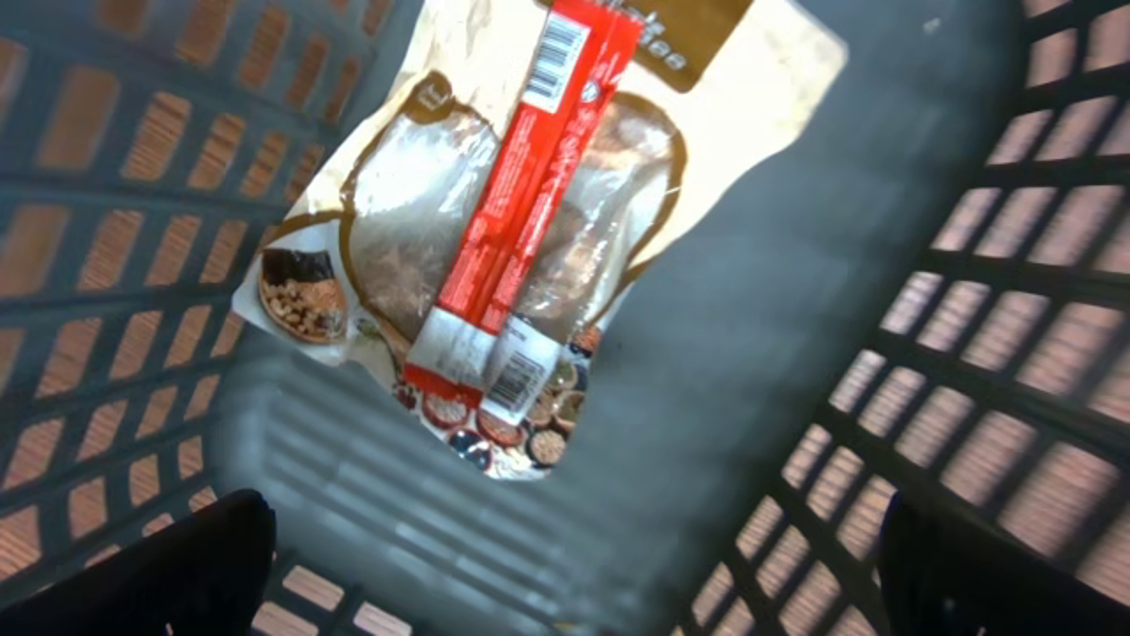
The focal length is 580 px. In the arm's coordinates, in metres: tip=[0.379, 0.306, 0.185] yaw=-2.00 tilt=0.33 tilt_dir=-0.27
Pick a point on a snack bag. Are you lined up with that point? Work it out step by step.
Snack bag: at (731, 71)
Spot straight below the gripper: (582, 356)
Error right in the image ≈ 0.054 m
Error up in the image ≈ 0.112 m
Image right, in the arm's axes = (cos(yaw), sin(yaw)) = (cos(-2.00), sin(-2.00)) = (-0.416, -0.909)
Image up, in the arm's axes = (-sin(yaw), cos(yaw)) = (0.909, -0.416)
Move = error right × image right + error up × image up = 0.054 × (-0.416, -0.909) + 0.112 × (0.909, -0.416) = (0.079, -0.096) m
Target = tip + move = (0.379, 0.306) + (0.079, -0.096) = (0.458, 0.210) m
Distance to move = √(0.079² + (-0.096)²) = 0.124 m
Lined up (within 0.02 m)? 0.124 ≥ 0.02, so no
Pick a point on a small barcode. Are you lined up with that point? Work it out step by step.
Small barcode: at (519, 378)
Spot straight below the gripper: (582, 356)
Error right in the image ≈ -0.025 m
Error up in the image ≈ -0.008 m
Image right, in the arm's axes = (cos(yaw), sin(yaw)) = (cos(-2.00), sin(-2.00)) = (-0.416, -0.909)
Image up, in the arm's axes = (-sin(yaw), cos(yaw)) = (0.909, -0.416)
Move = error right × image right + error up × image up = -0.025 × (-0.416, -0.909) + (-0.008) × (0.909, -0.416) = (0.003, 0.026) m
Target = tip + move = (0.379, 0.306) + (0.003, 0.026) = (0.382, 0.332) m
Distance to move = √(0.003² + 0.026²) = 0.026 m
Lined up (within 0.02 m)? 0.026 ≥ 0.02, so no
